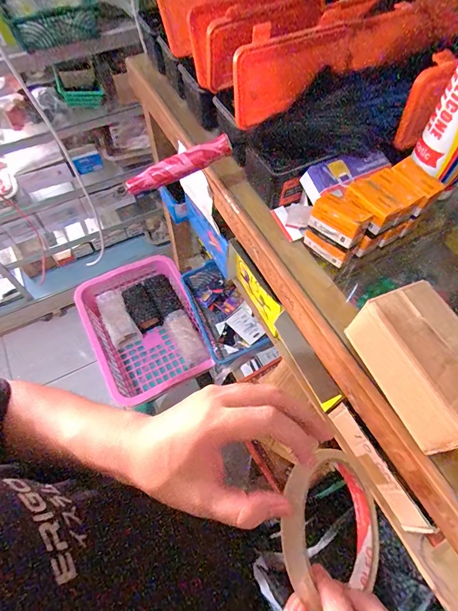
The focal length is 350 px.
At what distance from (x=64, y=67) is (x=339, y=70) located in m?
0.981

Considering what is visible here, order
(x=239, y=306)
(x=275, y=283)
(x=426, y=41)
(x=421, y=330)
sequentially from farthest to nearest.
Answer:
1. (x=239, y=306)
2. (x=426, y=41)
3. (x=275, y=283)
4. (x=421, y=330)

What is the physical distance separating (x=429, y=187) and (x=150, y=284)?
885 mm

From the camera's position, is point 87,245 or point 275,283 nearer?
point 275,283

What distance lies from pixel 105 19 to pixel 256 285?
97.6 centimetres

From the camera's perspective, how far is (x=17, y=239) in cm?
136.7

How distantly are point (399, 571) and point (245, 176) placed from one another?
65.4 cm

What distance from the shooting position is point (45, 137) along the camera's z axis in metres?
1.075

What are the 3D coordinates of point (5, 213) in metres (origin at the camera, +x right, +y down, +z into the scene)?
(-0.783, -0.321, 1.220)

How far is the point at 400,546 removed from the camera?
0.575m

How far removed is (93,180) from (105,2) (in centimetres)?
52.7

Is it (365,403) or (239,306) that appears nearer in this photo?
(365,403)

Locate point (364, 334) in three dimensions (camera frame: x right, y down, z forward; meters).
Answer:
(0.119, 0.026, 0.307)

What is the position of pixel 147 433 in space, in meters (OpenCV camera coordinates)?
(-0.056, 0.088, 0.239)

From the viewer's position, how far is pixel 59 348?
169.6 centimetres

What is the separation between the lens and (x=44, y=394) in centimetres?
30.9

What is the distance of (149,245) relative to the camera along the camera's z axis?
1.640 metres

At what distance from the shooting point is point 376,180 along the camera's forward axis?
1.174 feet

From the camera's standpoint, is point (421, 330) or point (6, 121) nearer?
point (421, 330)

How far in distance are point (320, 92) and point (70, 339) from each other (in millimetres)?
1607

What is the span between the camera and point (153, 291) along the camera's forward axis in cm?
110.5

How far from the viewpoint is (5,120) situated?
3.723 feet

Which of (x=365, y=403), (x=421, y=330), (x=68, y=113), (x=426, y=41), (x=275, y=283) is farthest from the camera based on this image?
(x=68, y=113)
